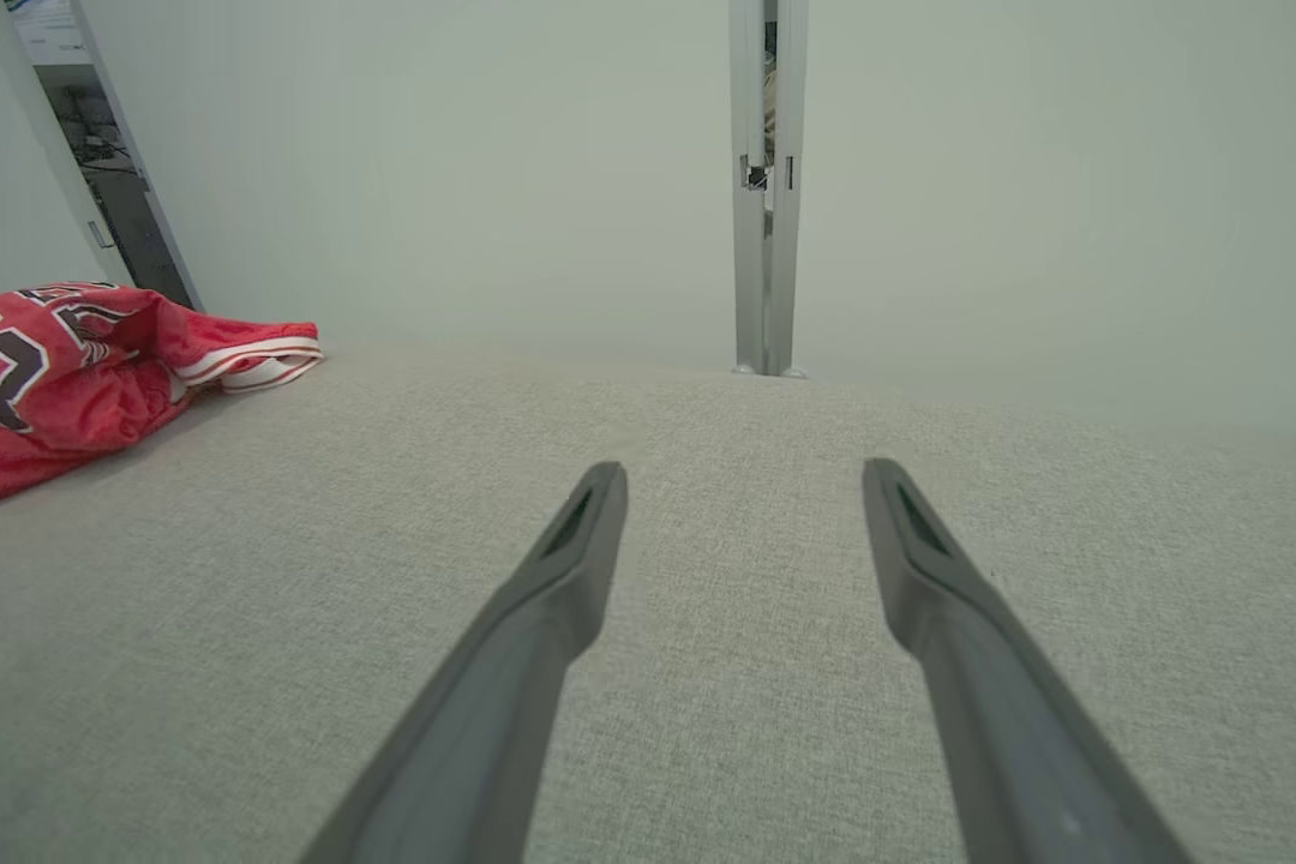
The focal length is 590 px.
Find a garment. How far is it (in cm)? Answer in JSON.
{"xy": [84, 355], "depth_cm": 35.5}
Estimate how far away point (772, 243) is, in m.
0.73
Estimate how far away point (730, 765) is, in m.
0.20
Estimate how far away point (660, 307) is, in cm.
81.4
